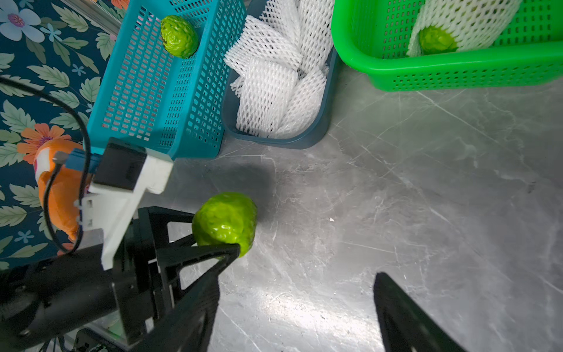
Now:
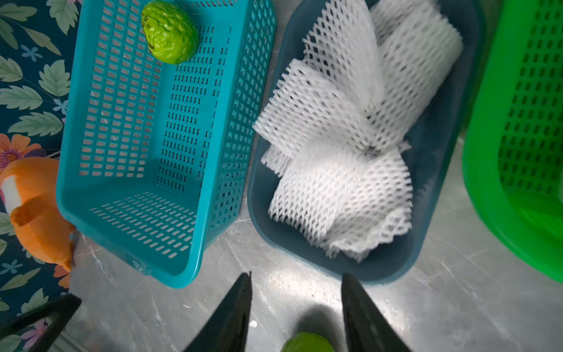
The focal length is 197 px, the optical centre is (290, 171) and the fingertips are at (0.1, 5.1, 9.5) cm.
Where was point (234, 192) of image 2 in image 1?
[215, 130]
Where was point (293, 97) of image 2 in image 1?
[249, 40]
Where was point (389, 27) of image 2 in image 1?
out of view
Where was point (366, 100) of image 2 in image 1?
[294, 37]
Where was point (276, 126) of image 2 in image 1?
[238, 58]
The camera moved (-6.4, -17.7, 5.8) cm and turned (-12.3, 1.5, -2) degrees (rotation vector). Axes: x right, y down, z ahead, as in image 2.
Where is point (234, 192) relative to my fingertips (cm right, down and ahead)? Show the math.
In image 1: (215, 130)
Lens distortion: small
With the camera's turn undone = (215, 130) rotated by (12.3, -1.5, 2) degrees = (206, 79)
Shift in y = 79 - 192 = -113 px
Pixels from centre = 79 - 171 = -92 px
Depth = (focal length · move down - pixels from centre · move ahead) / shift = (197 · (-17.7) - (-92) · 5.8) / (-113) = (-3486.9 - (-533.6)) / (-113) = -2953.3 / (-113) = 26.1 cm
Right of the camera ≈ -7.4 cm
Down from the camera ≈ 2.6 cm
From the fingertips = (right, down, depth) - fingertips = (-7.4, 2.6, 26.1) - (0.1, 5.1, 9.5) = (-7.5, -2.5, 16.6) cm
Would closing now pinch that exact spot? no
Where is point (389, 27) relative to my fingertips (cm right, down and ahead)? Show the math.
In image 1: out of view, so can't triangulate
Depth by eye ≈ 16.0 cm
Right of the camera ≈ 8.0 cm
Down from the camera ≈ -10.9 cm
From the fingertips = (right, down, depth) - fingertips = (8.0, -10.9, 16.0) - (0.1, 5.1, 9.5) = (7.9, -16.0, 6.5) cm
Would closing now pinch that exact spot? no
